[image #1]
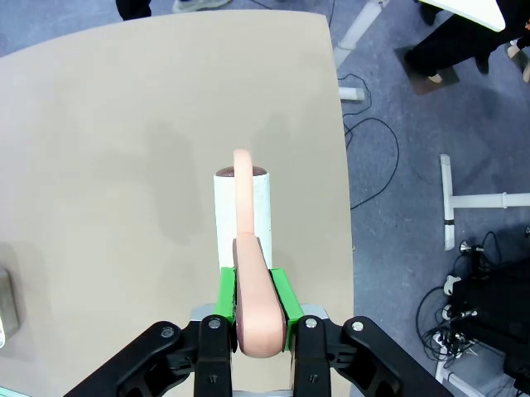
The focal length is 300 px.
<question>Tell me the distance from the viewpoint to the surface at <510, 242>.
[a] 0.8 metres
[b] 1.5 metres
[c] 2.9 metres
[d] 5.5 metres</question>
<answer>b</answer>
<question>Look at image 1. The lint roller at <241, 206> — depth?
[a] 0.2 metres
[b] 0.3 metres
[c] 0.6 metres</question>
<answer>a</answer>
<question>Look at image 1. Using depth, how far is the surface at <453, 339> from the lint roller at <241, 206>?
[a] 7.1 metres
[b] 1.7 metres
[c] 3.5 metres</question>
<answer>b</answer>
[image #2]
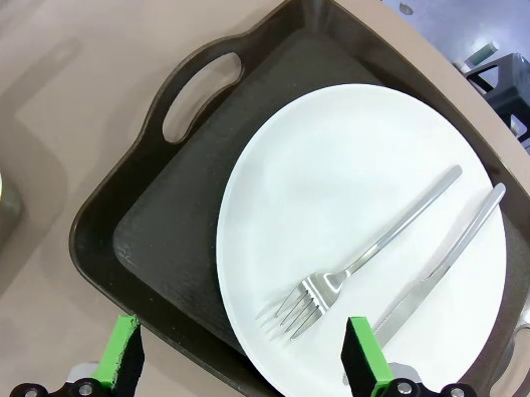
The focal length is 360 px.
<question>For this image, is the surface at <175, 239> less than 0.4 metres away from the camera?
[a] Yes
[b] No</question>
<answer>a</answer>
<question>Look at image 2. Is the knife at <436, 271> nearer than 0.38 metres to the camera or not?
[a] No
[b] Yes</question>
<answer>b</answer>
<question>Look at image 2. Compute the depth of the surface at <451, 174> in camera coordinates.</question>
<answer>0.3 metres</answer>
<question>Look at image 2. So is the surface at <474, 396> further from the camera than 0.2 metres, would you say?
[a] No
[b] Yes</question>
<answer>a</answer>
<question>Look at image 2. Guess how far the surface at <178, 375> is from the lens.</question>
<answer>0.2 metres</answer>
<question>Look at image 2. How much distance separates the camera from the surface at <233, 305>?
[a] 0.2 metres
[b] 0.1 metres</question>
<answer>a</answer>
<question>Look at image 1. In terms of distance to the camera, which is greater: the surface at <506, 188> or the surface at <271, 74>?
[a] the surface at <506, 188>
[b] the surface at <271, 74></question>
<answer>a</answer>
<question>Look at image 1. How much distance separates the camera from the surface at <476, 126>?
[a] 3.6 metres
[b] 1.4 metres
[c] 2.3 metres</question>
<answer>b</answer>
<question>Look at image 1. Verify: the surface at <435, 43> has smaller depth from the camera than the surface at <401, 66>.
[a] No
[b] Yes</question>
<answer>b</answer>
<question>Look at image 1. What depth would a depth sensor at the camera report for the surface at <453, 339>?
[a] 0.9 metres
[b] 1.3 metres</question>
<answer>b</answer>
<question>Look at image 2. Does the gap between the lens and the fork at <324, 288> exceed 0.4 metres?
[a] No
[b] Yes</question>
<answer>a</answer>
